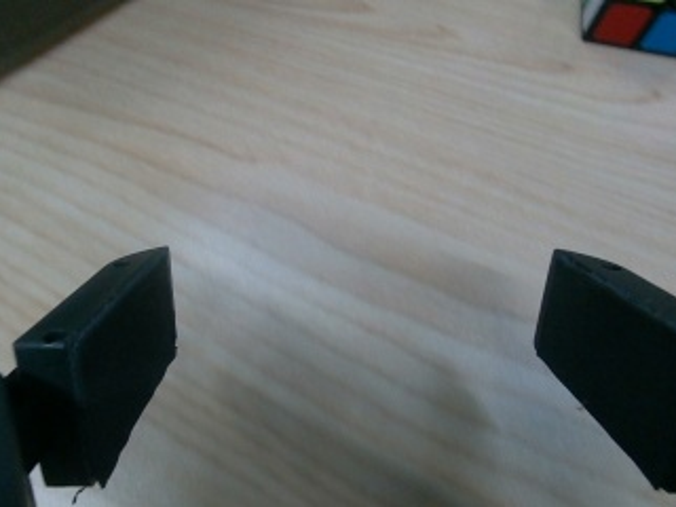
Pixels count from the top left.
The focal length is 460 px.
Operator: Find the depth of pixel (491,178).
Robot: about 15.3cm
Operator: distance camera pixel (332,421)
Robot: about 11.3cm
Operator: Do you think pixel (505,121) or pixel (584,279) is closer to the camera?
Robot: pixel (584,279)
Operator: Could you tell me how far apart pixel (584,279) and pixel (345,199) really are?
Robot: about 7.8cm
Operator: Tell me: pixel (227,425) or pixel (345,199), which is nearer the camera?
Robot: pixel (227,425)
